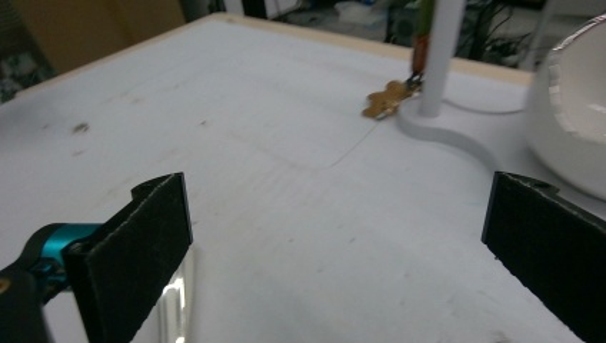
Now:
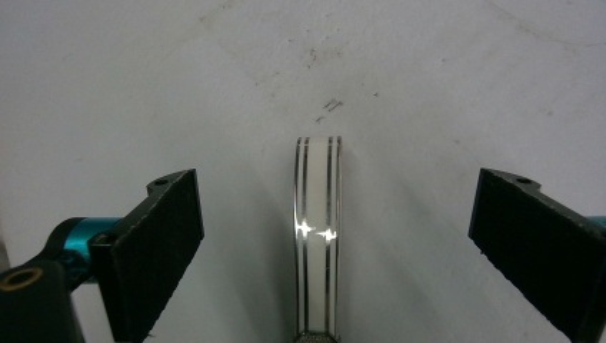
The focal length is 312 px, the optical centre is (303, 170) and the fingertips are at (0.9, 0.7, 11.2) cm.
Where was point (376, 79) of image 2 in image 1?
[216, 205]
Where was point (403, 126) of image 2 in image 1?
[230, 227]
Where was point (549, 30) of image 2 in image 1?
[304, 164]
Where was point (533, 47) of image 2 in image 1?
[297, 174]
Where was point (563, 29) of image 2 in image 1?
[311, 163]
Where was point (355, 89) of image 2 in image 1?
[203, 213]
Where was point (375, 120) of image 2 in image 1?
[214, 228]
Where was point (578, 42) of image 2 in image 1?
[318, 167]
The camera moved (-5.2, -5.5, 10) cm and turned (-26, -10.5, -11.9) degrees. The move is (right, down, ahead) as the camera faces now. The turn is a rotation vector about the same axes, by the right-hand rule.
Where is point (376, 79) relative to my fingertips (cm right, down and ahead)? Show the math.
Same point in image 1: (216, 205)
Lens distortion: small
With the camera's turn undone = (216, 205) rotated by (26, 10.5, 11.9) degrees = (282, 47)
Shift in x = 282 - 376 = -94 px
Pixels from centre = 282 - 303 = -21 px
Depth = (focal length * move right - pixels from centre * move ahead) / shift = (312 * (-5.2) - (-21) * 10) / (-94) = (-1622.4 - (-210)) / (-94) = -1412.4 / (-94) = 15.0 cm
Right of the camera = (x - centre x) * depth / focal length = (376 - 303) * 15.0 / 312 = 3.5 cm
Down from the camera = (y - centre y) * depth / focal length = (79 - 170) * 15.0 / 312 = -4.4 cm
Offset = (right, down, depth) - fingertips = (3.5, -4.4, 15.0) - (0.9, 0.7, 11.2) = (2.6, -5.1, 3.8) cm
Between the fingers? no
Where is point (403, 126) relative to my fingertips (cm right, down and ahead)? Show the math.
Same point in image 1: (230, 227)
Lens distortion: small
With the camera's turn undone = (230, 227) rotated by (26, 10.5, 11.9) degrees = (293, 73)
Shift in x = 293 - 403 = -110 px
Pixels from centre = 293 - 303 = -10 px
Depth = (focal length * move right - pixels from centre * move ahead) / shift = (312 * (-5.2) - (-10) * 10) / (-110) = (-1622.4 - (-100)) / (-110) = -1522.4 / (-110) = 13.8 cm
Right of the camera = (x - centre x) * depth / focal length = (403 - 303) * 13.8 / 312 = 4.4 cm
Down from the camera = (y - centre y) * depth / focal length = (126 - 170) * 13.8 / 312 = -1.9 cm
Offset = (right, down, depth) - fingertips = (4.4, -1.9, 13.8) - (0.9, 0.7, 11.2) = (3.5, -2.6, 2.6) cm
Between the fingers? no
